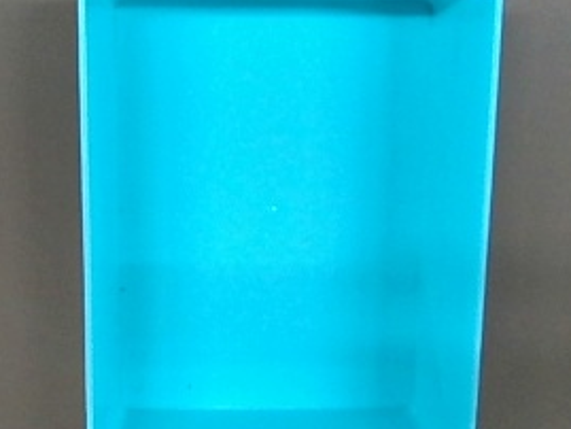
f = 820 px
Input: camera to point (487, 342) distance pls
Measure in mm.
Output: 621 mm
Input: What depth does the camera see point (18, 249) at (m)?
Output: 0.569 m
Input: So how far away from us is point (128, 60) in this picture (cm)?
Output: 54.8 cm
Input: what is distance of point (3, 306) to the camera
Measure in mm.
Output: 576 mm
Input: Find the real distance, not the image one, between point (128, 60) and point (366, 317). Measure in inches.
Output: 9.8 in
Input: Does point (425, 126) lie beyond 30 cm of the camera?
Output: yes
